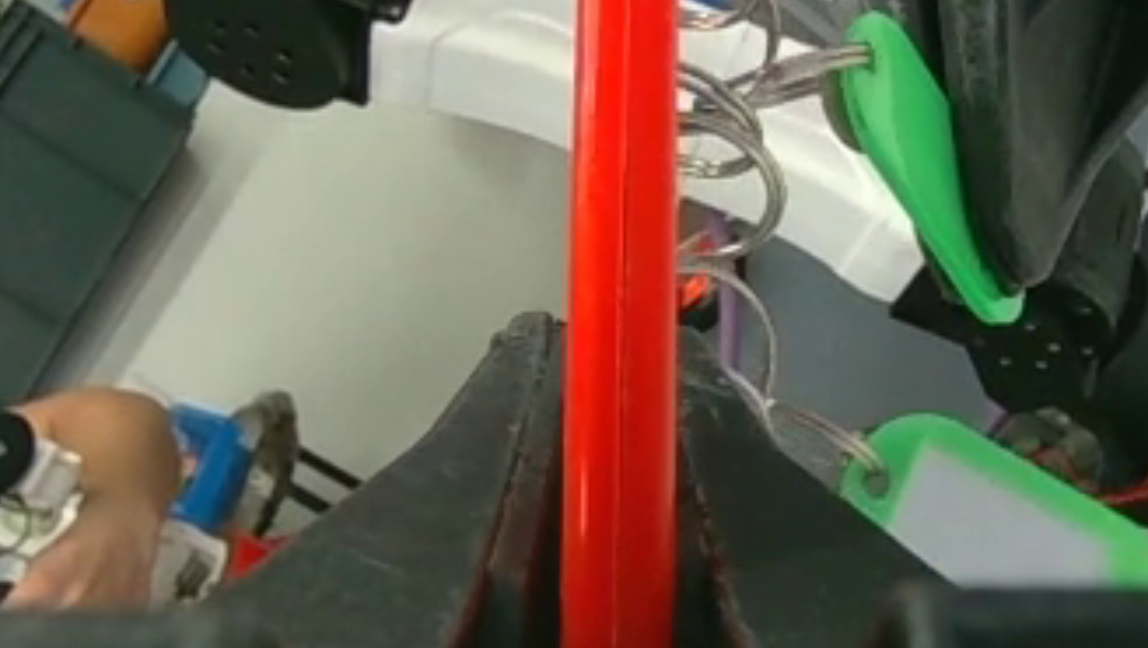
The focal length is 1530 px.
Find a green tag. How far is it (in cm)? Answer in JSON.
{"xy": [897, 103], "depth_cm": 20.8}
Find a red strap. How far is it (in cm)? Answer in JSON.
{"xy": [617, 348], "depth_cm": 8.7}
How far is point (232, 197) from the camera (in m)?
2.45
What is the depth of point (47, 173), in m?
2.33
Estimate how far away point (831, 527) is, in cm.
8.9
